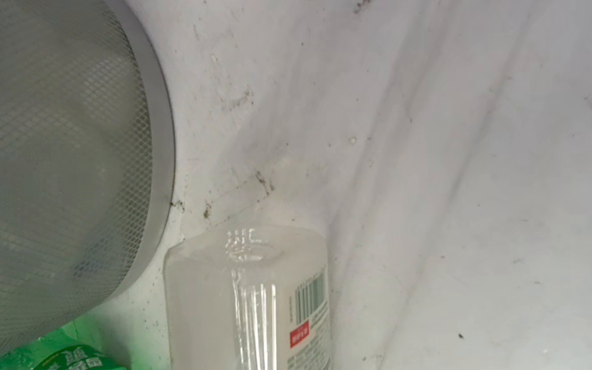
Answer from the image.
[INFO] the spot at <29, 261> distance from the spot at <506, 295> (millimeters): 206
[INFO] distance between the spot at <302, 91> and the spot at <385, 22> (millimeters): 49
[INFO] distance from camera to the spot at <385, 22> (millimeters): 184
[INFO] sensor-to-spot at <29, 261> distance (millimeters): 198
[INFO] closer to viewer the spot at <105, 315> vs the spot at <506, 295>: spot at <506, 295>
